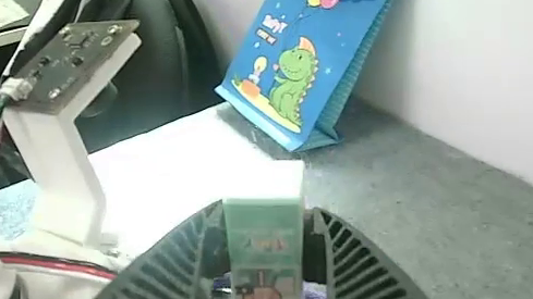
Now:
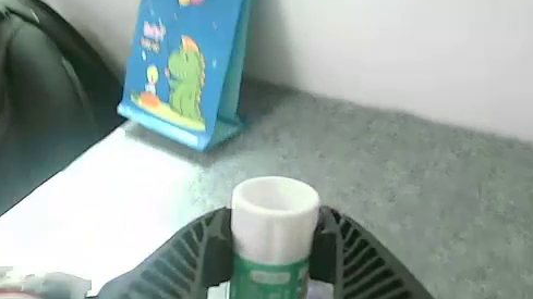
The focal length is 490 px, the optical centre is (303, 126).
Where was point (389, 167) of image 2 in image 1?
[486, 230]
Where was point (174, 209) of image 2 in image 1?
hidden
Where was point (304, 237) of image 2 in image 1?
moved
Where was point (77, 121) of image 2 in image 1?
[173, 90]
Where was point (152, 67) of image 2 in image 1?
[261, 58]
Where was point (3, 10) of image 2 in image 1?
out of view
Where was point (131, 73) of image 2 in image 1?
[238, 58]
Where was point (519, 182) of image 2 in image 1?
out of view
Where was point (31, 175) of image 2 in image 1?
[114, 129]
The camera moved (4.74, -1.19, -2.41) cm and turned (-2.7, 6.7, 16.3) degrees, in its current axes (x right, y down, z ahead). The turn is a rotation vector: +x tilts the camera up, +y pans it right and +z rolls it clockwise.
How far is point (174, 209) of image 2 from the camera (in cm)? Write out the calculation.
Same point in image 1: hidden, so can't triangulate
Depth by eye ≈ 56.0 cm
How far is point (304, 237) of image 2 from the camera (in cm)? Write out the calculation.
Same point in image 1: it moved, so can't triangulate
Depth by eye ≈ 11.8 cm
